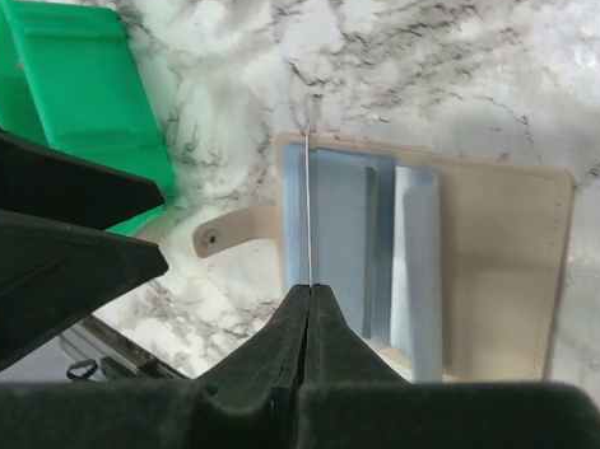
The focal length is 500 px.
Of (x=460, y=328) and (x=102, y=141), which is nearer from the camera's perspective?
(x=460, y=328)

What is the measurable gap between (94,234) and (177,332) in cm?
27.4

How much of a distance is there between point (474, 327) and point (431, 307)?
0.072ft

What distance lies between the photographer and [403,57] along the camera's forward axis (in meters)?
0.21

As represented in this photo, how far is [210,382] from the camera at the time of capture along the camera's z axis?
7.8 centimetres

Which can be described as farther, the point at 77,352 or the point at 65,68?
the point at 77,352

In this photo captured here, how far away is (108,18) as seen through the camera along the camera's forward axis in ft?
1.28

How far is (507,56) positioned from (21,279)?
19.0cm

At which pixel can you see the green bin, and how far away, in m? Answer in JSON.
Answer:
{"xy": [75, 87], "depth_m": 0.354}

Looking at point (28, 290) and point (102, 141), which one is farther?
point (102, 141)

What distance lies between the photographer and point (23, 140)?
0.25 metres

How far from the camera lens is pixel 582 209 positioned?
0.543 feet

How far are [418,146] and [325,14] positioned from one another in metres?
0.08

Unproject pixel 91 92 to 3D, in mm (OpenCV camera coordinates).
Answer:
(-146, -93, 360)

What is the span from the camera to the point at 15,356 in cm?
18.4

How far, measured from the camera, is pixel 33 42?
344 mm

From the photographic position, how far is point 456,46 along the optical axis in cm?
18.9

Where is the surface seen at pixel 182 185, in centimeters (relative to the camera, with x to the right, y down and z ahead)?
(-8.7, -2.9, 37.9)
